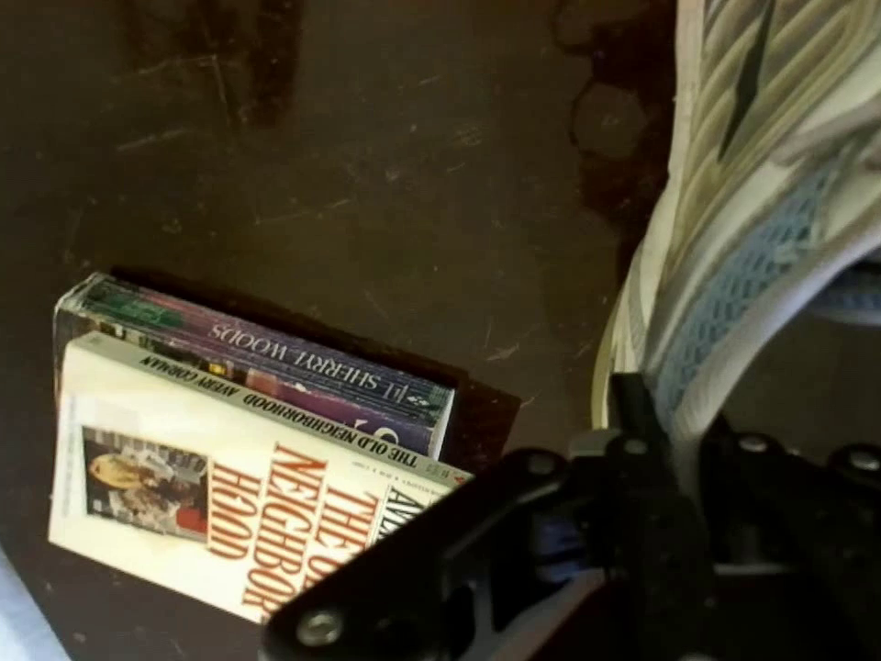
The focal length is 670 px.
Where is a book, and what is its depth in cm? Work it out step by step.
Position in the image: (373, 397)
Opposite edges: (58, 306), (449, 416)
Span in the image = √((449 − 58)² + (416 − 306)²) = 406 px
Actual span ≈ 17.0 cm
Distance from the camera = focal length × actual span / span in the image = 670 × 17.0 / 406 = 28.1 cm
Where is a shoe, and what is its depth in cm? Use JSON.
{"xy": [830, 162], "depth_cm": 11.1}
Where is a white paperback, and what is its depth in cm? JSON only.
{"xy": [227, 494], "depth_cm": 28.1}
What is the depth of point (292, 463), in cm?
27.0
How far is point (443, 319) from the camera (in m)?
0.288
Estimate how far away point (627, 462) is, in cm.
12.3
